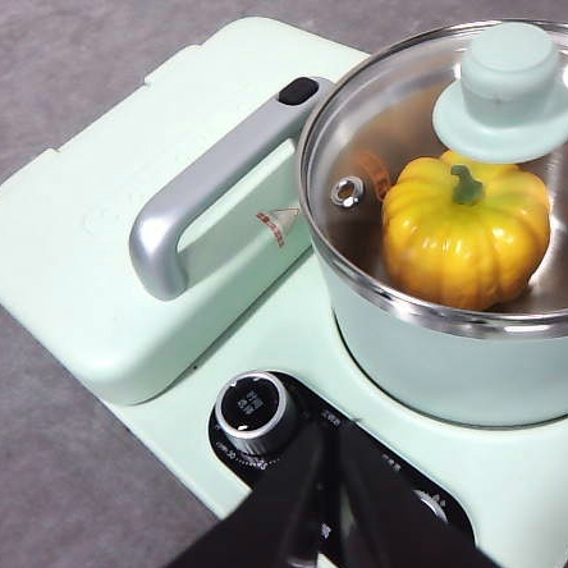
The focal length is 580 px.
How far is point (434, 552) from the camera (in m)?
0.075
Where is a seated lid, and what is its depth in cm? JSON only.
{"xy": [505, 90], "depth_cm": 19.0}
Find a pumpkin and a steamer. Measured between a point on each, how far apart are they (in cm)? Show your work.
Pumpkin: pixel (466, 230), depth ≈ 25.5 cm
Steamer: pixel (511, 344), depth ≈ 19.1 cm
Gap across the image ≈ 4.6 cm
Depth gap = 25.5 - 19.1 = 6.4 cm
Distance = √(gap across the image² + depth gap²) = √(4.6² + 6.4²) = 7.9 cm
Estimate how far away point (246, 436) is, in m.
0.247
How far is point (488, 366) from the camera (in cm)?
20.7
